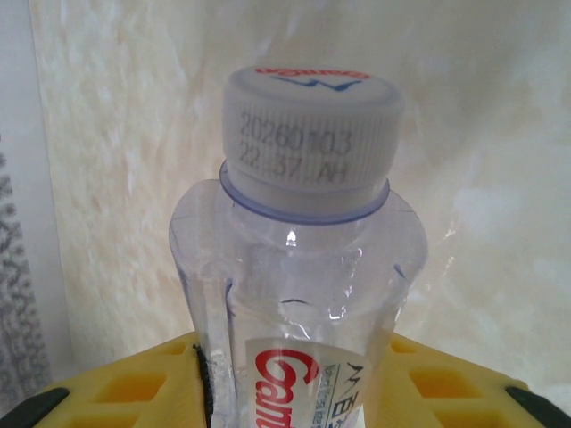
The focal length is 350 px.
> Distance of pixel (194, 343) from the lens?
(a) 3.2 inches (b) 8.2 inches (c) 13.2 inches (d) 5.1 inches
(a)
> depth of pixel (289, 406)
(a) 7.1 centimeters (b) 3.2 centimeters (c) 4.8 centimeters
(a)
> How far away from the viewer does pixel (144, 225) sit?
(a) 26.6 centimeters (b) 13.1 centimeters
(a)
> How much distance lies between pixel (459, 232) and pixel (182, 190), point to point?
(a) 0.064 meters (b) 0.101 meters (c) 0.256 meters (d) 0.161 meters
(d)
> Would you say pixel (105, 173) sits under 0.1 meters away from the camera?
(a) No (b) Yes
(a)
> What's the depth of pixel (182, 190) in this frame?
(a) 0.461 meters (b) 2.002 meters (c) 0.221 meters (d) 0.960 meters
(c)
